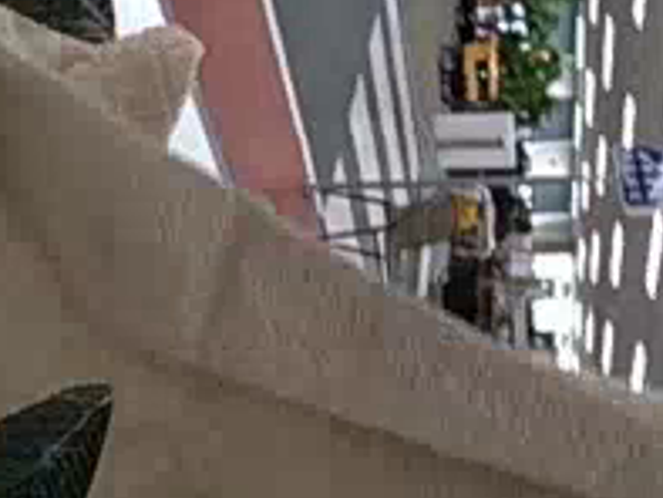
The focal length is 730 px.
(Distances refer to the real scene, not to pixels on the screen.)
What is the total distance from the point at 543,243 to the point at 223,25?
7.803m

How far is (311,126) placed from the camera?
3.854 metres

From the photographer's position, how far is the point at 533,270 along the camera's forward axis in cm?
975.2

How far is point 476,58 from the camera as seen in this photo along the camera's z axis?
29.482 ft

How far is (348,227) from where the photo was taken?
180.01 inches

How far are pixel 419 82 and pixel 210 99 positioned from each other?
5.400m

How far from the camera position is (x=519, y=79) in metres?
9.619

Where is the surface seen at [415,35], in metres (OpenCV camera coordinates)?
(0.897, -2.265, 7.578)

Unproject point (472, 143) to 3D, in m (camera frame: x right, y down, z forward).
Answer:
(1.537, -1.149, 7.759)

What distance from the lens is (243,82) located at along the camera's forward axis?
291.9 cm

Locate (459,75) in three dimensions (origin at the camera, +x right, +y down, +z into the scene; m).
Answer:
(1.626, -2.196, 9.041)

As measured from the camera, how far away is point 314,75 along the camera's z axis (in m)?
3.919

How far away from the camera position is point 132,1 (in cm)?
206.9

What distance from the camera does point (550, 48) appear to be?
9.693 metres
